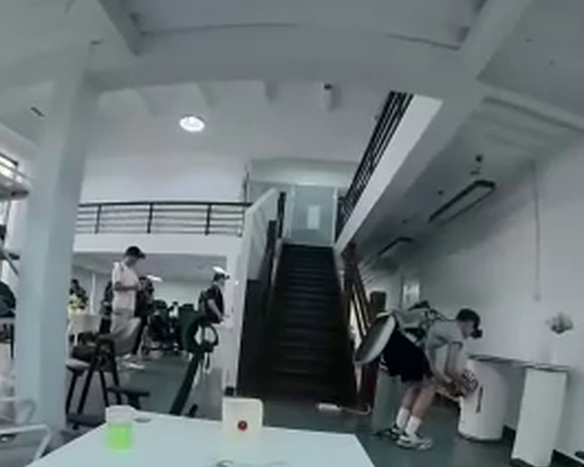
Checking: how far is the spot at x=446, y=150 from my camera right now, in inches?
Maybe 121.8 in.
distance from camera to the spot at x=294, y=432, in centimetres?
Approximately 91.7 cm.
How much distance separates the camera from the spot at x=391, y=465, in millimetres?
Looks like 1708 mm.
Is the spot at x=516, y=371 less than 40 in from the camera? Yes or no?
No.
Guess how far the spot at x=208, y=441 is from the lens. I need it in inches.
29.7 in, roughly.
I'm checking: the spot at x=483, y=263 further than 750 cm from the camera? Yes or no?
No.
